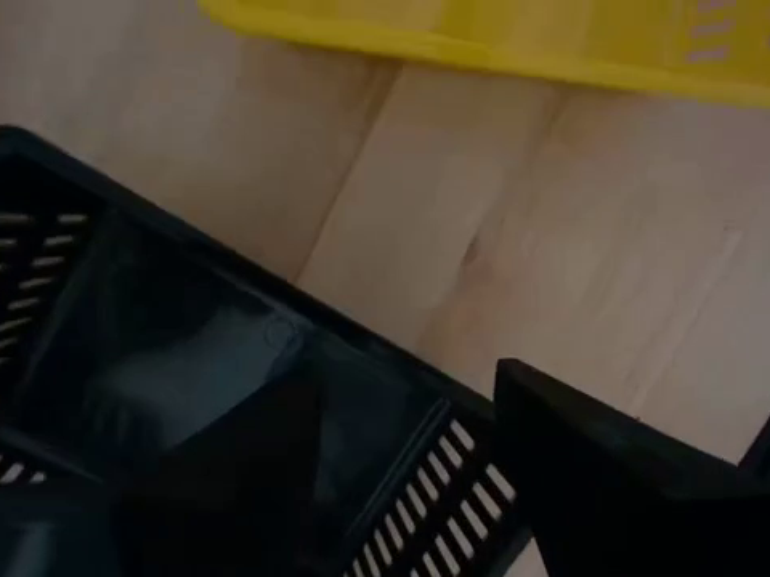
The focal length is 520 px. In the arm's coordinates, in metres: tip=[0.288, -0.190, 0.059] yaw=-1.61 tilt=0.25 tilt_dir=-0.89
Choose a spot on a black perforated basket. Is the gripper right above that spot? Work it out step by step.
Black perforated basket: pixel (170, 353)
Where the gripper would land: (359, 312)
Offset right in the image: about -0.063 m
Offset up in the image: about -0.010 m
Image right, in the arm's axes = (cos(yaw), sin(yaw)) = (cos(-1.61), sin(-1.61)) = (-0.039, -0.999)
Image up, in the arm's axes = (-sin(yaw), cos(yaw)) = (0.999, -0.039)
Move = offset right * image right + offset up * image up = -0.063 * (-0.039, -0.999) + (-0.010) * (0.999, -0.039) = (-0.008, 0.063) m
New position = tip + move = (0.288, -0.190) + (-0.008, 0.063) = (0.280, -0.127) m
Distance to move = sqrt((-0.008)^2 + 0.063^2) = 0.064 m
Lined up (within 0.02 m)? 0.064 >= 0.02, so no
